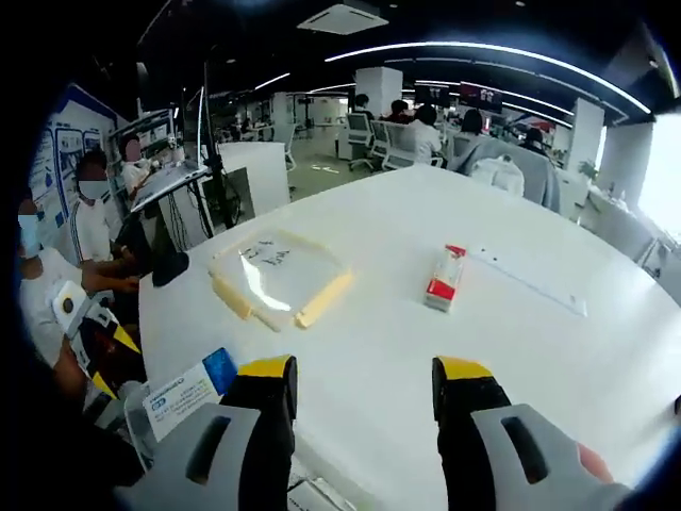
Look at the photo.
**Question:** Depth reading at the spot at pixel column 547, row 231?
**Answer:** 517 millimetres

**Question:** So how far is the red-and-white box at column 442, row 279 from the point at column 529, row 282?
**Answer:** 202 millimetres

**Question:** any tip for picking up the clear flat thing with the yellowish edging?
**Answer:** grip it gently by an edge and keep it level so it doesn't bend or slip.

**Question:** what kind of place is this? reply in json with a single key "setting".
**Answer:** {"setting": "open-plan office"}

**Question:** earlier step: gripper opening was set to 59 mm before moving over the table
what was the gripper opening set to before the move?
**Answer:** 59 mm

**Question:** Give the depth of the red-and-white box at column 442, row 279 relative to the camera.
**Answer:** 316 millimetres

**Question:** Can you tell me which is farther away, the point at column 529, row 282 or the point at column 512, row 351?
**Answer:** The point at column 529, row 282

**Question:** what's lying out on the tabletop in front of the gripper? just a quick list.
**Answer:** small red-and-white box, clear sheet with yellowish edges, thin white strip

